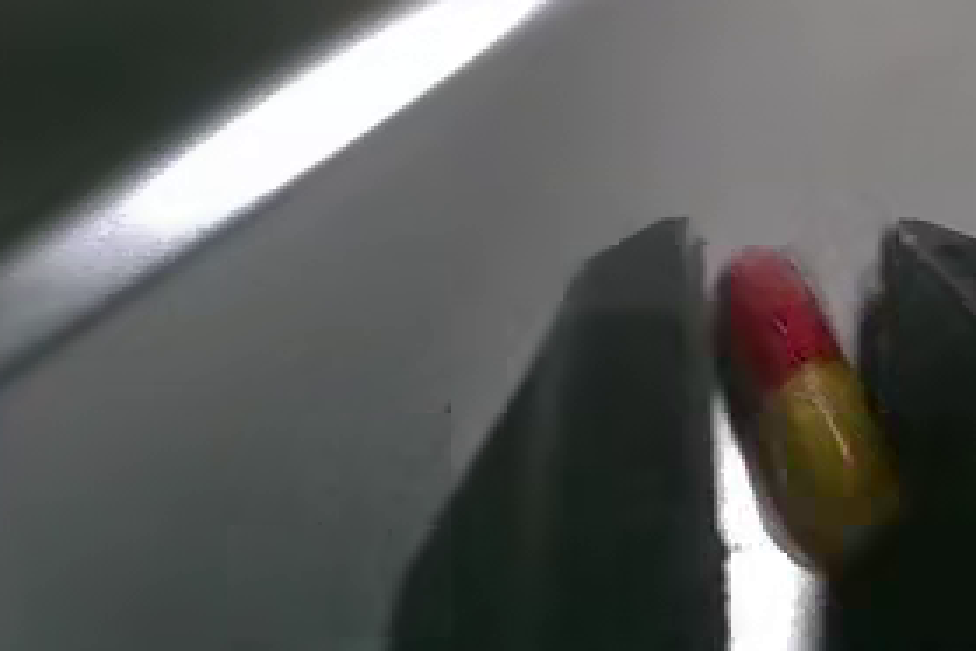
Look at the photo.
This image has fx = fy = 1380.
[request] how long the red-yellow capsule at 820,446 in real life
Use metres.
[reply] 0.022
